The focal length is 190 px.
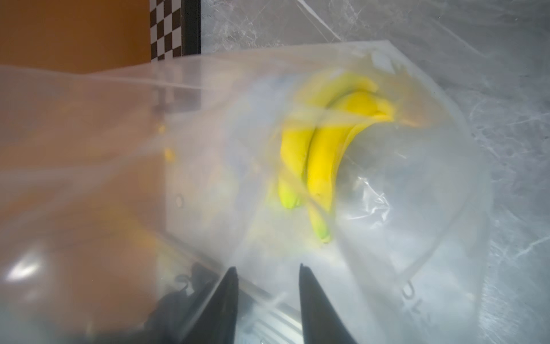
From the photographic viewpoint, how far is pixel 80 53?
1.474 feet

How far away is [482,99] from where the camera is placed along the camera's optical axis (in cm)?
18.8

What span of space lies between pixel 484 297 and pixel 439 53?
0.783 ft

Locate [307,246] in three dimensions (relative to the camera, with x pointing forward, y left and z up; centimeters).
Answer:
(31.0, -6.1, -11.8)

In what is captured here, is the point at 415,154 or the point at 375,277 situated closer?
the point at 415,154

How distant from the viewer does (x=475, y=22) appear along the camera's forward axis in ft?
0.615

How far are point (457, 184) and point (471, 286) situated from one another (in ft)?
0.327

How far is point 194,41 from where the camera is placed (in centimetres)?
42.4

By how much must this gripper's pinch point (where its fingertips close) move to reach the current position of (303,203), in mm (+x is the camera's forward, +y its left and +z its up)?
(177, -48, 5)

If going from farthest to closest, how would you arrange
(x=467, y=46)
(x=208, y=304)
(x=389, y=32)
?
(x=389, y=32)
(x=467, y=46)
(x=208, y=304)

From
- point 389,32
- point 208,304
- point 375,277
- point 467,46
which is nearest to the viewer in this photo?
point 208,304

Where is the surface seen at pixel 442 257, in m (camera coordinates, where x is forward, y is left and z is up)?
(0.213, -0.191, -0.092)

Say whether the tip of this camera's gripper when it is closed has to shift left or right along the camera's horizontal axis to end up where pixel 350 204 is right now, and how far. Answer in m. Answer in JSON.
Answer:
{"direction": "right", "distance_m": 0.110}

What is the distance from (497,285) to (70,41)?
80.8 cm

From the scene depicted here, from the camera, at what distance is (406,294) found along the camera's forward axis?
0.772 feet

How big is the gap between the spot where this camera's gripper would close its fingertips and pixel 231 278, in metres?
0.020

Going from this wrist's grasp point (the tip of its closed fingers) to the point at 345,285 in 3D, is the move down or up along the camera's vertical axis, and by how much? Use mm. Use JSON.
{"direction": "down", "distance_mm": 106}

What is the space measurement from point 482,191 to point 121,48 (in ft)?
2.462

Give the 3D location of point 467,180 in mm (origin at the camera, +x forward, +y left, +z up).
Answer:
(198, -204, -12)

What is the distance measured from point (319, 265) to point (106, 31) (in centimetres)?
69.2

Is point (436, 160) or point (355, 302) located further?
point (355, 302)

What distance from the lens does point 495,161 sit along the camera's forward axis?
7.29 inches

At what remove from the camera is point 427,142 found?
0.215 metres

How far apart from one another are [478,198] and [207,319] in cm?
26.6

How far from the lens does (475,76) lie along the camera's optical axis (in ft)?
0.621

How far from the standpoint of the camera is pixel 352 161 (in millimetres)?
258

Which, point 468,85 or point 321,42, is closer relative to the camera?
point 468,85
